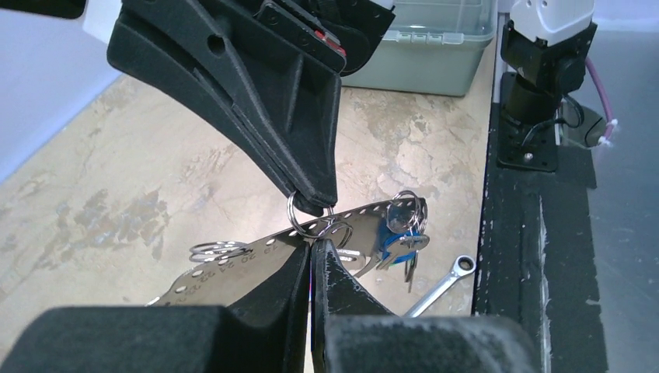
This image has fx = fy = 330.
Where along the depth axis is the spot at pixel x=589, y=144, counting from the camera, in cm? No need to be exact.
Approximately 43 cm.
Where along the depth axis is the spot at pixel x=599, y=300, counting from the camera, in cm? No need to be exact.
Approximately 32 cm.
Where along the depth axis is the spot at pixel x=573, y=74, counting from the camera, in cm? No need to be exact.
Approximately 37 cm.
Where along the depth axis is the spot at pixel x=110, y=40, counting from the camera, in cm? No need to be exact.
Approximately 15 cm.
Where along the depth axis is the spot at pixel x=632, y=94, counting from the camera, in cm? No need to be exact.
Approximately 48 cm.
Where along the depth axis is the spot at pixel x=247, y=213, counting from the camera, in cm? No need to be exact.
Approximately 44 cm.
